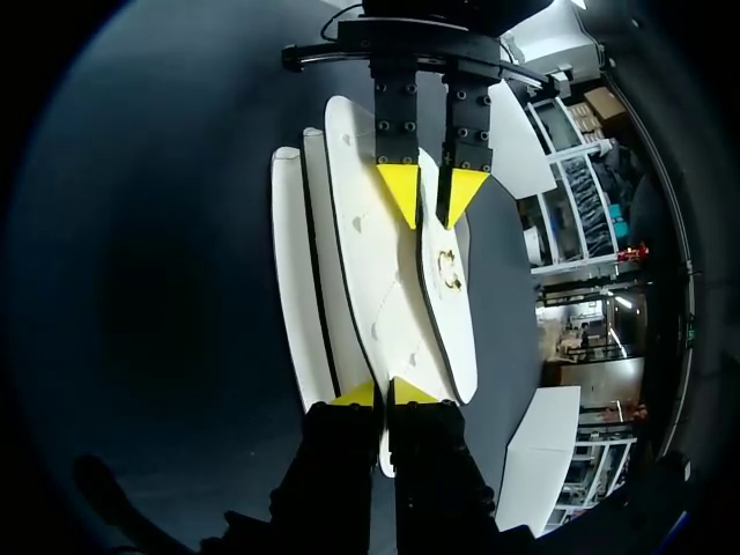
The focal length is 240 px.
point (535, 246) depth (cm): 207
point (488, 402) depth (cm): 31
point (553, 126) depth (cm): 202
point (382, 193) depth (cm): 13
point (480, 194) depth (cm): 40
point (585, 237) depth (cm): 177
